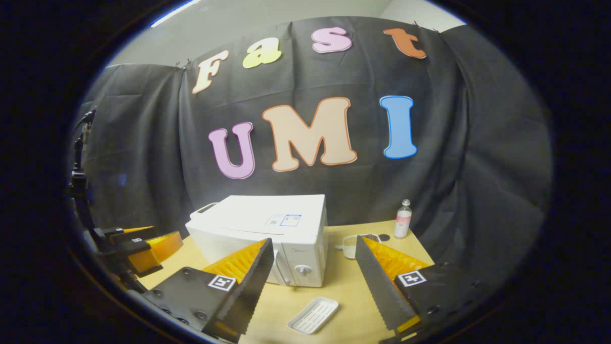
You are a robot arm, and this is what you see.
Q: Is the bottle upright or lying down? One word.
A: Upright
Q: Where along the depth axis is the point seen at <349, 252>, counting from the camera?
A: 20.3 inches
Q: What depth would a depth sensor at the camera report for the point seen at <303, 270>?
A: 12.8 inches
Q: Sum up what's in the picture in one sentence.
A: A gripper with orange-lined jaws faces a table holding a white boxy appliance, a small white tray and a bottle, with colourful letters on a black curtain behind.
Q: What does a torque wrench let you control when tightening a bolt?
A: How much torque is applied
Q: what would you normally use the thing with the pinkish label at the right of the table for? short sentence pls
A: It's a bottle, normally used for holding liquid.
